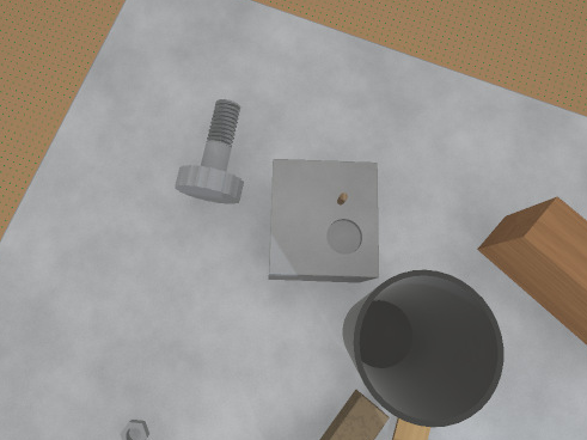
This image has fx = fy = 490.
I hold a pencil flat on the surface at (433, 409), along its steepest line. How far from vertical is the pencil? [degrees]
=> 6
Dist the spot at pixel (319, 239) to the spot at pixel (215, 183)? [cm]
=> 8
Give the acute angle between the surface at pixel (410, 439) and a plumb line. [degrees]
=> 90
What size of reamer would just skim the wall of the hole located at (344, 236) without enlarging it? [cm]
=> 2
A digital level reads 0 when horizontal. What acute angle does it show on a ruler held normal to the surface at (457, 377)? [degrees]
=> 6
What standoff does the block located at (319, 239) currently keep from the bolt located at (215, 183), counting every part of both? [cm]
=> 2
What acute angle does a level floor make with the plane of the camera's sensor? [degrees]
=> 10
